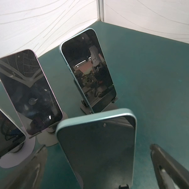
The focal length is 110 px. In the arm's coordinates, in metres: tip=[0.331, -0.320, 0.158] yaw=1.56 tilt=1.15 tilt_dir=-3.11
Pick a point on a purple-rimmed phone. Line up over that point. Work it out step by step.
Purple-rimmed phone: at (27, 91)
Going straight down, the gripper lands at: (98, 154)
Offset right in the picture ≈ -0.135 m
Offset up in the picture ≈ 0.106 m
Picture right, in the arm's axes = (cos(yaw), sin(yaw)) = (cos(1.56), sin(1.56)) = (0.011, 1.000)
Picture up, in the arm's axes = (-sin(yaw), cos(yaw)) = (-1.000, 0.011)
Move = offset right × picture right + offset up × picture up = -0.135 × (0.011, 1.000) + 0.106 × (-1.000, 0.011) = (-0.107, -0.134) m
New position = tip + move = (0.331, -0.320) + (-0.107, -0.134) = (0.224, -0.454) m
Length of the move = √((-0.107)² + (-0.134)²) = 0.171 m
Already lined up (within 0.02 m)? 0.171 ≥ 0.02, so no
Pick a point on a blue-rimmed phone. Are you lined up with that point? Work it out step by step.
Blue-rimmed phone: at (88, 72)
Going straight down, the gripper lands at: (98, 154)
Offset right in the picture ≈ -0.018 m
Offset up in the picture ≈ 0.125 m
Picture right, in the arm's axes = (cos(yaw), sin(yaw)) = (cos(1.56), sin(1.56)) = (0.011, 1.000)
Picture up, in the arm's axes = (-sin(yaw), cos(yaw)) = (-1.000, 0.011)
Move = offset right × picture right + offset up × picture up = -0.018 × (0.011, 1.000) + 0.125 × (-1.000, 0.011) = (-0.125, -0.017) m
New position = tip + move = (0.331, -0.320) + (-0.125, -0.017) = (0.206, -0.337) m
Length of the move = √((-0.125)² + (-0.017)²) = 0.126 m
Lined up (within 0.02 m)? 0.126 ≥ 0.02, so no
